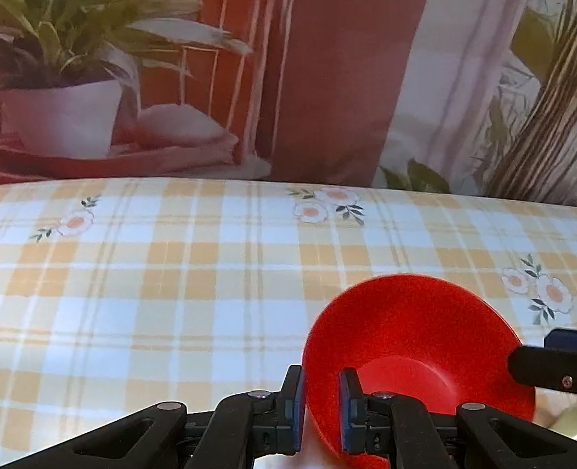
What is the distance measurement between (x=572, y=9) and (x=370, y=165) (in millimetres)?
279

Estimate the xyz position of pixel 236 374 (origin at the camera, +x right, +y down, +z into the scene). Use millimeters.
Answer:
(-30, 78, 222)

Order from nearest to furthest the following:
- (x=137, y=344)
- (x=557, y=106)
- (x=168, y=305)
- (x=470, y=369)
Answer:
(x=470, y=369) < (x=137, y=344) < (x=168, y=305) < (x=557, y=106)

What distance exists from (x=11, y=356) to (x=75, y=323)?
0.167 ft

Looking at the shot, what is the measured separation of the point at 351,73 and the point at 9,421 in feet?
1.248

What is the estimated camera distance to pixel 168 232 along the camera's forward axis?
0.970ft

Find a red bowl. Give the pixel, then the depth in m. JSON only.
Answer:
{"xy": [414, 352], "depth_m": 0.220}

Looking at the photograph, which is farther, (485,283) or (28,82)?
(28,82)

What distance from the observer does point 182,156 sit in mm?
417

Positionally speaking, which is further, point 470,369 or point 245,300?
point 245,300

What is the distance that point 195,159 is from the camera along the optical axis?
421mm

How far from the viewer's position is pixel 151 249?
0.283m

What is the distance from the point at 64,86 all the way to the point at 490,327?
0.406 metres

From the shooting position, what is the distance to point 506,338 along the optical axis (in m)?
0.188

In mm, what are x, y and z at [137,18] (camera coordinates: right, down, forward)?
(-132, -189, 303)

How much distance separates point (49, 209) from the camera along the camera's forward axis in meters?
0.306

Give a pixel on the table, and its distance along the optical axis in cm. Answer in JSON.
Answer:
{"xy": [107, 292], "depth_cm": 25.3}

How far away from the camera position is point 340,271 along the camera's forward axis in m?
0.282

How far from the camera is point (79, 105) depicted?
35.7 cm
